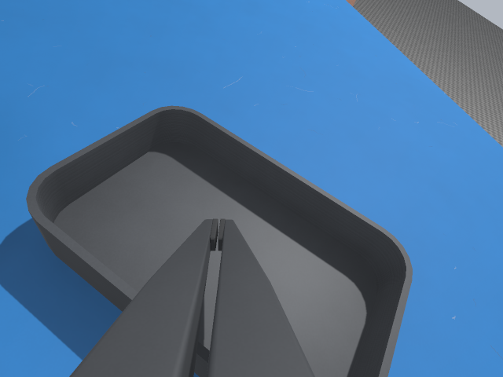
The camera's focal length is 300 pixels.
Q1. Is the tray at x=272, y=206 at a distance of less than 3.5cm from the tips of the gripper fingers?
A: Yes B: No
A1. B: No

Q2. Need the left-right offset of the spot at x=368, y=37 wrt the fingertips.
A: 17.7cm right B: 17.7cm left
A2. A: 17.7cm right

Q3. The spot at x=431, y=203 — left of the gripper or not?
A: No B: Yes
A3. A: No

